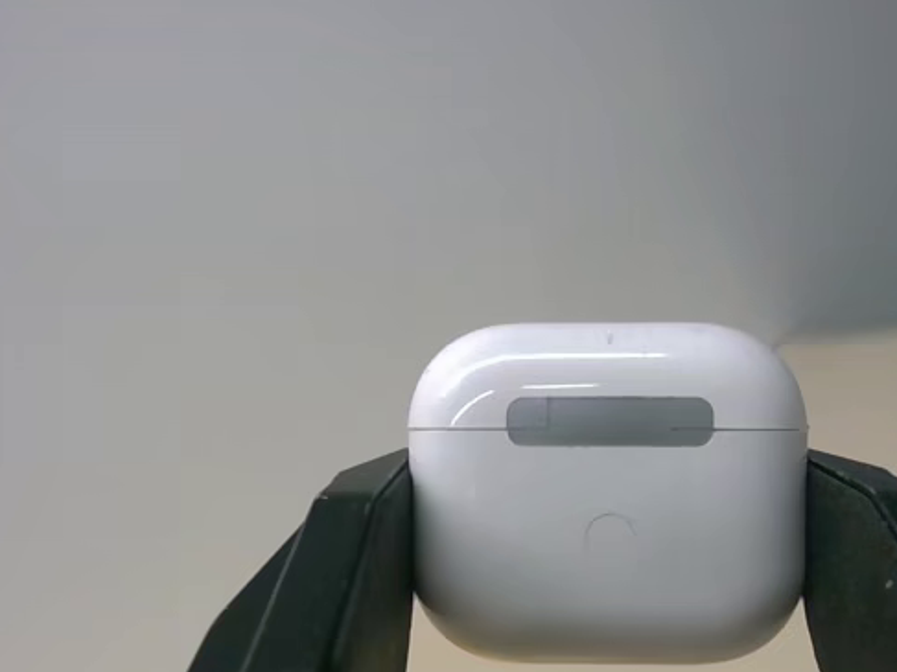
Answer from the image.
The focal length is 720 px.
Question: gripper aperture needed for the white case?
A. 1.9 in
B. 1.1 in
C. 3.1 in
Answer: A.

